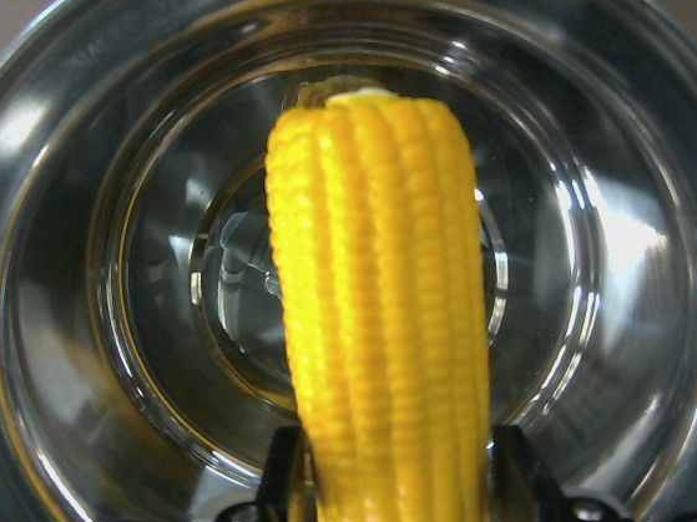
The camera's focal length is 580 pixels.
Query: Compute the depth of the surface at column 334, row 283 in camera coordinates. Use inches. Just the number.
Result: 5.4
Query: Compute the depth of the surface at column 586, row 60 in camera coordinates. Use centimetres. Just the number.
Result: 15.3
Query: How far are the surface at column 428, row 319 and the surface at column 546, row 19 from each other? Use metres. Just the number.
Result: 0.082
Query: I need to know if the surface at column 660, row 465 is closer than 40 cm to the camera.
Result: yes
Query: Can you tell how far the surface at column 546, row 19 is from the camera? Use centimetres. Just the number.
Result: 14.5
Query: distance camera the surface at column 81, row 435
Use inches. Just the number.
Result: 7.8
